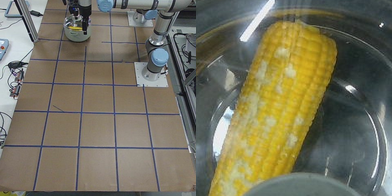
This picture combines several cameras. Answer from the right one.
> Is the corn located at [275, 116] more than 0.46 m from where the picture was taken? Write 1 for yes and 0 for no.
0
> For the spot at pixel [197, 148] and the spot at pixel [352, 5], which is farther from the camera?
spot at pixel [197, 148]
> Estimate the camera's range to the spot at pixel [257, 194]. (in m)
0.160
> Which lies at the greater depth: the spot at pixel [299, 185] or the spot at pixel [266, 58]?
spot at pixel [266, 58]
